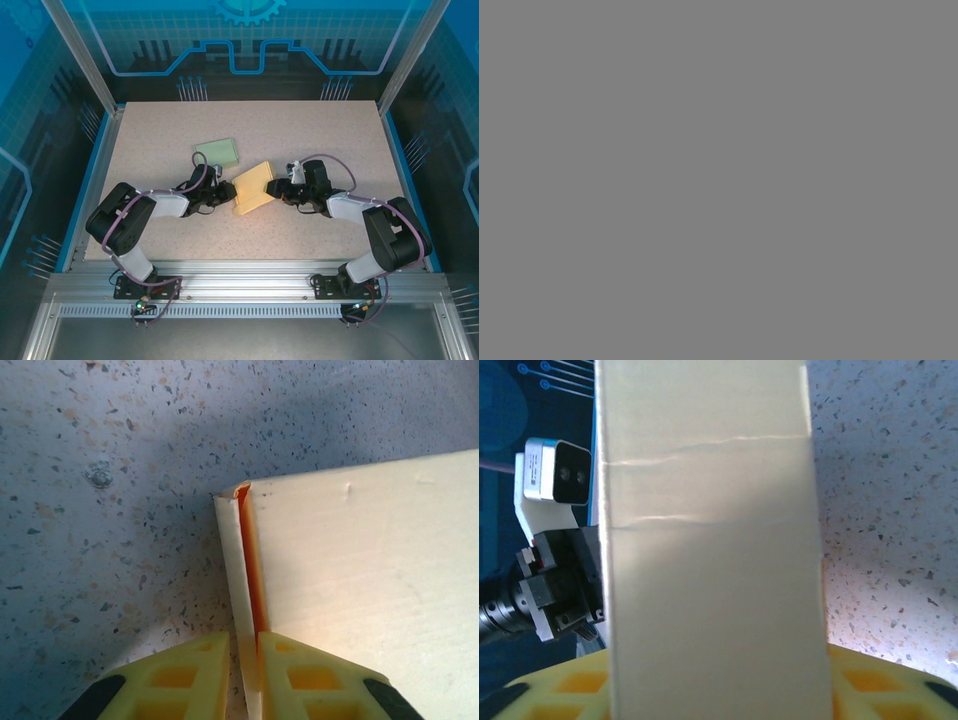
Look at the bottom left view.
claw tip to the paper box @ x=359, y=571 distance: 2in
